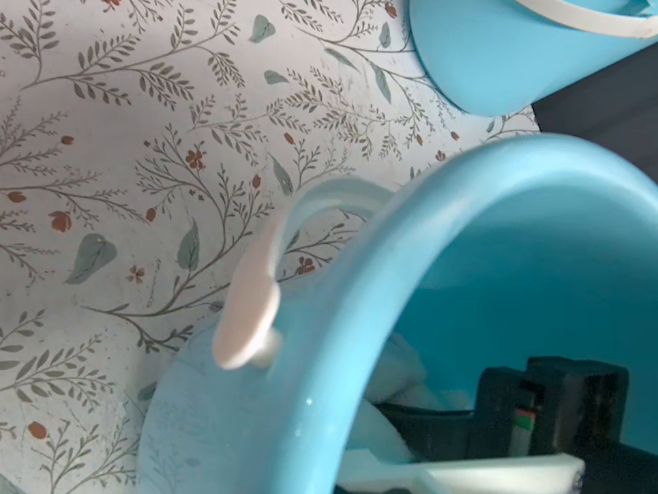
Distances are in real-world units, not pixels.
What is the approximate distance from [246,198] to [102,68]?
0.118 metres

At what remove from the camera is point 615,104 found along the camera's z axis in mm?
612

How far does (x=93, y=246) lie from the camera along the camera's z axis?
244 millimetres

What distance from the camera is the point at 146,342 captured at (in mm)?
248

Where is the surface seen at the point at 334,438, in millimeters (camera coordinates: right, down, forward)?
(0, 27, 69)

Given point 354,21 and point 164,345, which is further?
point 354,21

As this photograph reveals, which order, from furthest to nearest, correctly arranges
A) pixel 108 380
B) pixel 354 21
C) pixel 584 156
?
pixel 354 21 → pixel 108 380 → pixel 584 156

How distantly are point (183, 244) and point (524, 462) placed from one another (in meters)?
0.214

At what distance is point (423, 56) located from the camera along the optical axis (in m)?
0.485

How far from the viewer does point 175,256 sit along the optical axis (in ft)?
0.897

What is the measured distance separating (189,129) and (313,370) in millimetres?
267

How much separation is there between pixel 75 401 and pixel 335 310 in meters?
0.203

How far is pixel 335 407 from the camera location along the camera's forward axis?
7.0 cm

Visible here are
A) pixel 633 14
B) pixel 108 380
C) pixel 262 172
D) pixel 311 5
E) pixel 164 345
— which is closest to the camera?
pixel 108 380

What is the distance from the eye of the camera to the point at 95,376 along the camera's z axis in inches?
8.90

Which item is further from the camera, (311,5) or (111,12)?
(311,5)

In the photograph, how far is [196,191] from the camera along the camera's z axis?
0.967 feet

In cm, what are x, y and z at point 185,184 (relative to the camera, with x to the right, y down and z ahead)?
(-9.4, -3.8, 29.1)

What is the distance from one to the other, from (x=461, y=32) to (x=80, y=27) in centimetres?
32.1

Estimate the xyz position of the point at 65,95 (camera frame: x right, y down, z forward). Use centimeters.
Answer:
(-15.6, -8.4, 25.6)

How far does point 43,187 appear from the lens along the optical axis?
23.5 cm

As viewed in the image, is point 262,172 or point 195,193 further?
point 262,172
